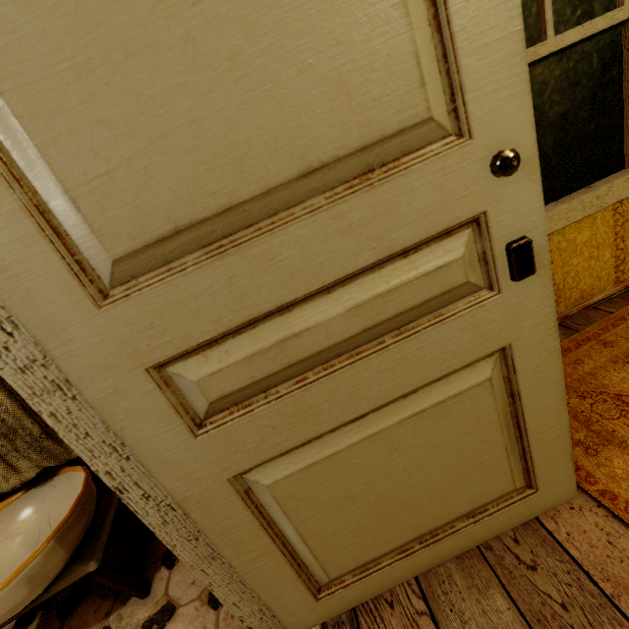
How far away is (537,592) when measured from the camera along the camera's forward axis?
0.97 meters

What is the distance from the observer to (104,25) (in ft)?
1.61

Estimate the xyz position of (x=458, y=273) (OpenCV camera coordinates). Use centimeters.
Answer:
(34, -10, 74)

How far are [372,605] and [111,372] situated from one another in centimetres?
118

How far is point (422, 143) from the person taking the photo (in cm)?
65

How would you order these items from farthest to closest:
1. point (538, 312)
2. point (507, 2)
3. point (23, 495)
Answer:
point (23, 495) → point (538, 312) → point (507, 2)

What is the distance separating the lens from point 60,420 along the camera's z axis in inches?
28.2

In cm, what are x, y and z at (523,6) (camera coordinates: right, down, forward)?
(95, -141, 143)

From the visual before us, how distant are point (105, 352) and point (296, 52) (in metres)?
0.68

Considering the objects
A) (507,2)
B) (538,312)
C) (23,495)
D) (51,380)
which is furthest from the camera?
(23,495)

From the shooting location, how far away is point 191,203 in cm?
59

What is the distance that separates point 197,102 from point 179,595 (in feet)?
6.14

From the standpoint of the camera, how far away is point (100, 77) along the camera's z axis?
509 millimetres

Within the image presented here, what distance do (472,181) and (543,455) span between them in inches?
35.6

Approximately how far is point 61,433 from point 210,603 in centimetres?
112

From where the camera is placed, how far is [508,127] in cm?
65

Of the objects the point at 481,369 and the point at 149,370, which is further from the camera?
the point at 481,369

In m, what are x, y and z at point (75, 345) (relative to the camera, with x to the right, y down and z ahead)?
(-0.49, 0.06, 0.64)

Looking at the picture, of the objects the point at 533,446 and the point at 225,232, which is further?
the point at 533,446

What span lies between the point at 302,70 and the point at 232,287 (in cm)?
42

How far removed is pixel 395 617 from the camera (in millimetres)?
1048

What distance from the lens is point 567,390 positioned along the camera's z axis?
1506mm

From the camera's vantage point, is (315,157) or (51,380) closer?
(315,157)
